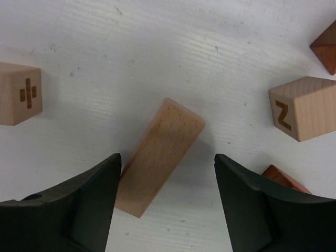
What left-right shift would put the TCP in line with the oblong pale wooden block @ column 157, row 165? -> Left 0.9 cm.
The plus @ column 21, row 93 closer than 5 cm to the fingertips? Yes or no? -> No.
